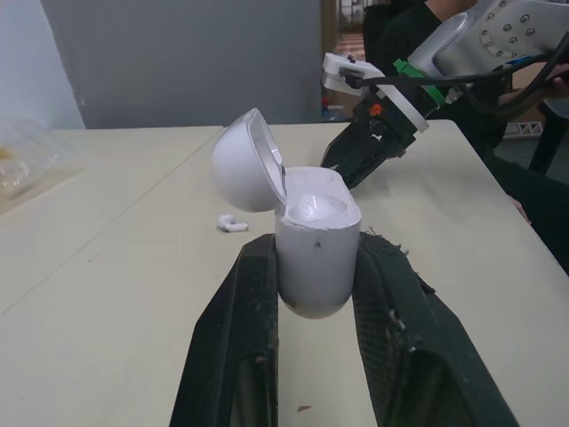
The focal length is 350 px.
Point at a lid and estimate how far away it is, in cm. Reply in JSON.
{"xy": [247, 168], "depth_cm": 7.9}
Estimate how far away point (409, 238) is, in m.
0.29
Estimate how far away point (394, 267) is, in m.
0.07
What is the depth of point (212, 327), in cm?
6.4
